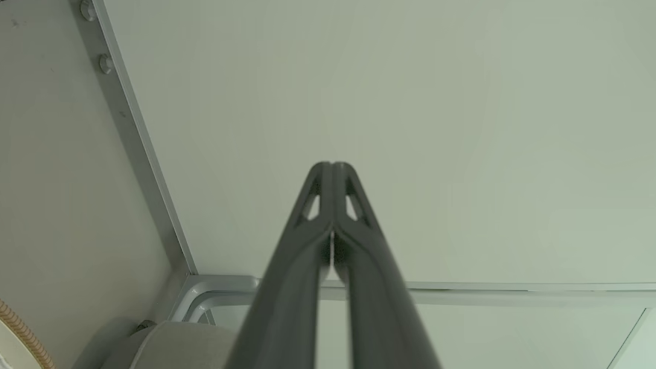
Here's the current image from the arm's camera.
Question: Could you estimate how far the surface at (434, 228) is from the camera?
Answer: 77.6 cm.

Question: Which one is more distant from the lens: the surface at (468, 309) or the surface at (40, 79)?
Answer: The surface at (468, 309).

Question: The surface at (322, 57) is how far from the camera?
Answer: 57.0 cm.

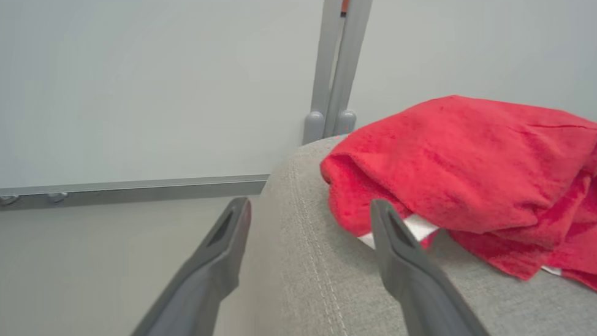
Question: Could you estimate how far the surface at (285, 162) is from the camera?
Answer: 34.0 cm.

Question: The surface at (104, 153) is how far from the camera?
Answer: 55.4 cm.

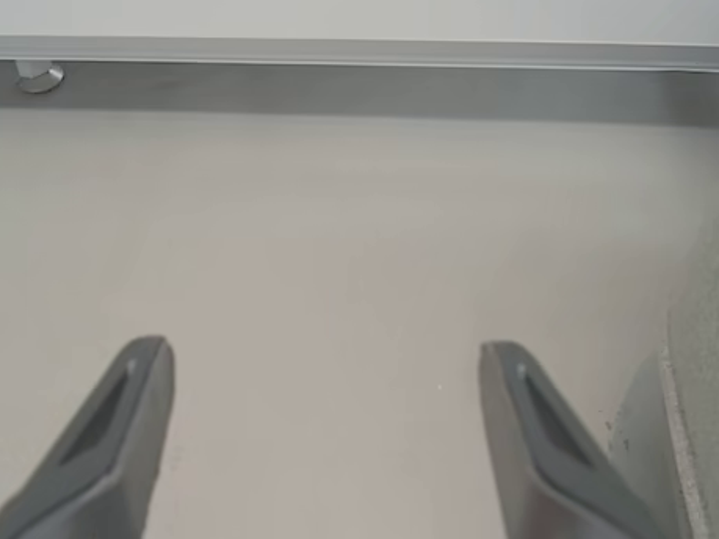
Question: Could you estimate how far the surface at (85, 267) is from the camera?
Answer: 48.1 cm.

Question: The surface at (462, 218) is how far from the camera?
Answer: 50.6 cm.

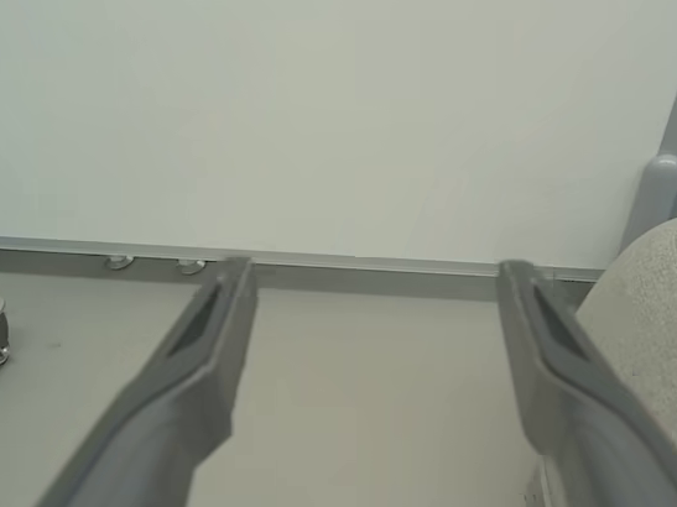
Question: Could you estimate how far the surface at (463, 189) is from the camera?
Answer: 64.4 cm.

Question: The surface at (645, 155) is how far from the camera?
Answer: 59.8 cm.

